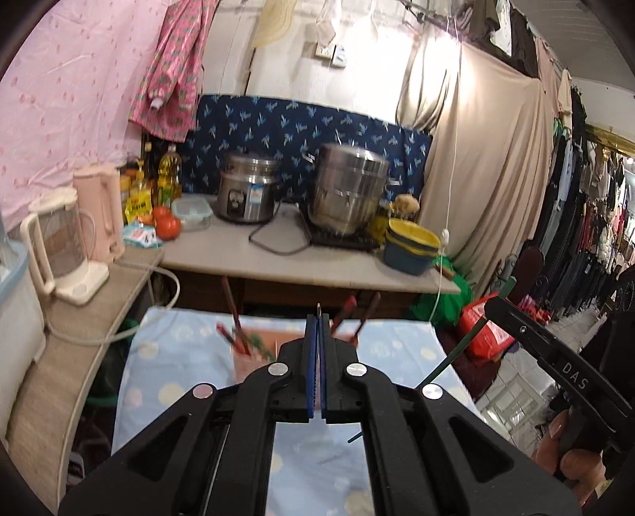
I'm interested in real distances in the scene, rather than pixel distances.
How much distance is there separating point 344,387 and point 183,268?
2.159 ft

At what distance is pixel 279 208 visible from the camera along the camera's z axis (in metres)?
1.175

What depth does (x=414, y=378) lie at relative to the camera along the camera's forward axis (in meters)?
0.462

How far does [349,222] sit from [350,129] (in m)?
0.502

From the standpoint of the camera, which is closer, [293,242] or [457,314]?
[293,242]

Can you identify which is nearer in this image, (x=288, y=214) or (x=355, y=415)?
(x=355, y=415)

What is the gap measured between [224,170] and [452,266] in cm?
134.1

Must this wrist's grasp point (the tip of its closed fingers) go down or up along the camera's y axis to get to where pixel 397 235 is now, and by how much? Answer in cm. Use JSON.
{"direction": "up", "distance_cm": 11.0}

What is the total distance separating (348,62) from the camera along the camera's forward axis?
0.947m

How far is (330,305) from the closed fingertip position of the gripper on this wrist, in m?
0.786

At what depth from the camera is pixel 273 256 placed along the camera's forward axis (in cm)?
75.7

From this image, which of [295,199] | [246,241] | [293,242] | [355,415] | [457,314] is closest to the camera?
[355,415]

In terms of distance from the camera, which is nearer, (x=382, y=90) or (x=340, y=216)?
(x=340, y=216)

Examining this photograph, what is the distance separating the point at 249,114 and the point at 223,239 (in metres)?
0.598

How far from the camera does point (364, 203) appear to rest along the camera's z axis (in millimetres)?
850

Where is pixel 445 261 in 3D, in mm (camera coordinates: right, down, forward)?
(700, 22, 1207)

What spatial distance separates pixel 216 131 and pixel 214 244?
1.929 ft

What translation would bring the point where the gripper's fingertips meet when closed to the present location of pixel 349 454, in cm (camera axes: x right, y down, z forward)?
(5.2, 28.3, 16.6)

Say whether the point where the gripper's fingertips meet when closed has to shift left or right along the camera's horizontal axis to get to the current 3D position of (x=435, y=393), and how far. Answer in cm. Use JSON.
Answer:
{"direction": "right", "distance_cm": 3.7}

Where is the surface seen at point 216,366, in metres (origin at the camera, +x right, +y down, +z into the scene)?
(-0.193, 0.206, 0.402)

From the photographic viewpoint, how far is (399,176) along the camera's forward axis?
1114 millimetres

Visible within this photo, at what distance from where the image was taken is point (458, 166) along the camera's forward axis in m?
0.999

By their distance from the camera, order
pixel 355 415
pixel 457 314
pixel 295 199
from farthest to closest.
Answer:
1. pixel 295 199
2. pixel 457 314
3. pixel 355 415

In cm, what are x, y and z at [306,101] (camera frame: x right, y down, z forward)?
(-5.7, -77.0, 103.2)

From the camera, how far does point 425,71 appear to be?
2.888 ft

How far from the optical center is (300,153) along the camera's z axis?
3.493 ft

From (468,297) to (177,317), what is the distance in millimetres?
1249
